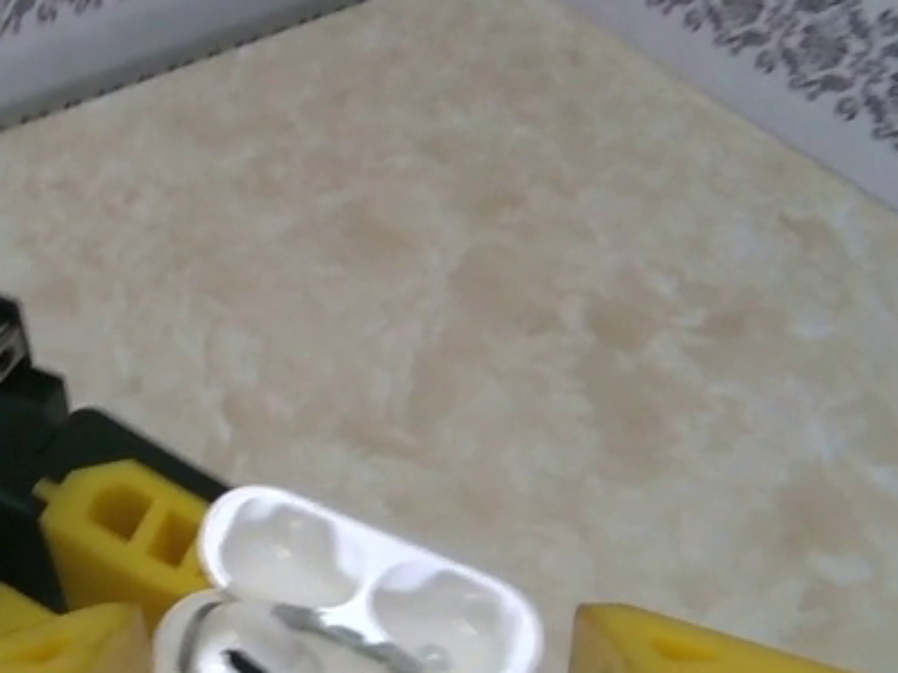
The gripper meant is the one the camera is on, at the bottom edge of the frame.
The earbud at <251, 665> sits 6 centimeters from the gripper's fingertips.
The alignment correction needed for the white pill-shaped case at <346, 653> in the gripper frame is 0 centimeters to the left and 4 centimeters down.
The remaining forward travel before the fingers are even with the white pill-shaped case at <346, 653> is 4 centimeters.
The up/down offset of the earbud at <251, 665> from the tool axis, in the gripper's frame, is 4 centimeters down.
